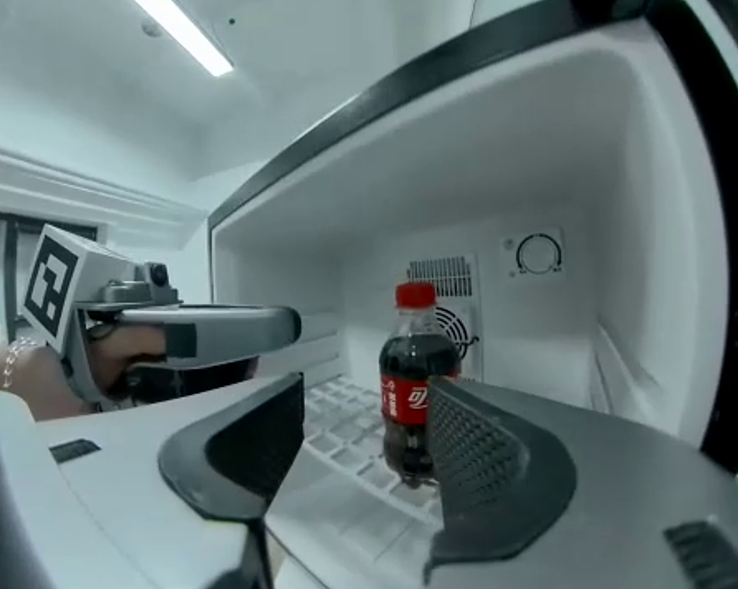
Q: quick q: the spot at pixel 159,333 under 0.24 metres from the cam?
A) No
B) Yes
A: B
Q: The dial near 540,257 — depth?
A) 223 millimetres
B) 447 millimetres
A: A
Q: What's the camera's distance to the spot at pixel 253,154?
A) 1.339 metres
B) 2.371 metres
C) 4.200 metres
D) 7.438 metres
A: B
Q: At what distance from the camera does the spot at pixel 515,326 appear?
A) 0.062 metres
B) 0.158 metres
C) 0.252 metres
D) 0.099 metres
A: C
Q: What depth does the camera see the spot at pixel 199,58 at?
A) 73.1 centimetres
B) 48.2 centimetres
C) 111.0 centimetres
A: C
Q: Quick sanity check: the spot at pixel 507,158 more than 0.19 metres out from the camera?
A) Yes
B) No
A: B
